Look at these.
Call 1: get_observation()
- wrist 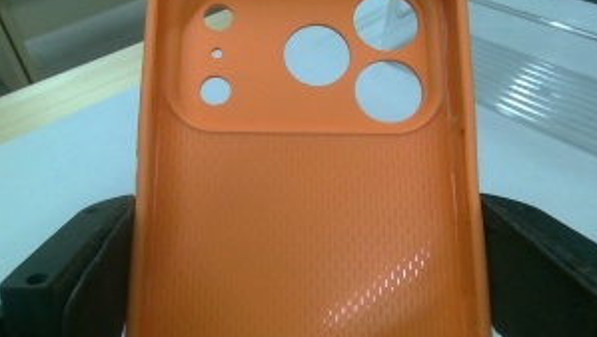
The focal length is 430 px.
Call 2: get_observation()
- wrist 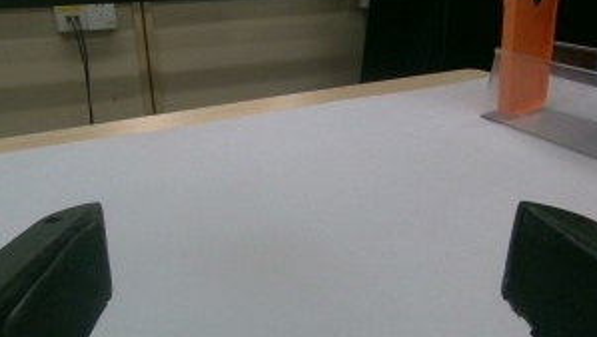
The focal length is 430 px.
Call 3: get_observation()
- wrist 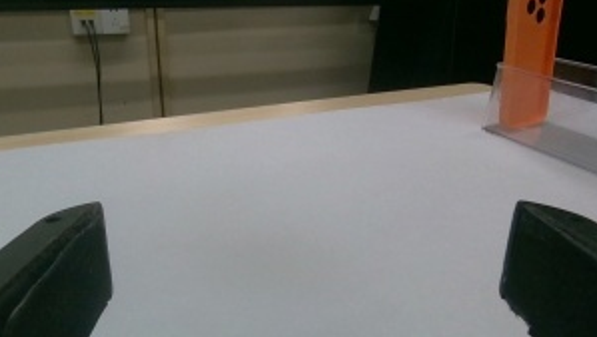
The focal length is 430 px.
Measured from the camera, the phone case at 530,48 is 49.3 centimeters away.
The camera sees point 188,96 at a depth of 160.7 centimeters.
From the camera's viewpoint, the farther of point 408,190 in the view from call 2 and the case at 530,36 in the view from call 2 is the case at 530,36 in the view from call 2.
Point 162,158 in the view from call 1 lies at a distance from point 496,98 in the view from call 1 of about 31.7 centimeters.
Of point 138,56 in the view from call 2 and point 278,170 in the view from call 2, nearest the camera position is point 278,170 in the view from call 2.
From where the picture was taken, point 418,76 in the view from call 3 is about 161.1 centimeters away.
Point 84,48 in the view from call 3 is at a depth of 133.4 centimeters.
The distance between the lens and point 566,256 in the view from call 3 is 8.2 centimeters.
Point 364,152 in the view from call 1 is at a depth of 9.3 centimeters.
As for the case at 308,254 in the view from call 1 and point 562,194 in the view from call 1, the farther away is point 562,194 in the view from call 1.
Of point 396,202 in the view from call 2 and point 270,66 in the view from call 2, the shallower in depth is point 396,202 in the view from call 2.
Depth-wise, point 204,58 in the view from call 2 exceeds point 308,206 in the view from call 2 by 127.4 centimeters.
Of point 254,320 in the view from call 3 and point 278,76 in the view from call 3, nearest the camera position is point 254,320 in the view from call 3.
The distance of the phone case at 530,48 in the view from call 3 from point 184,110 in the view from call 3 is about 131.5 centimeters.
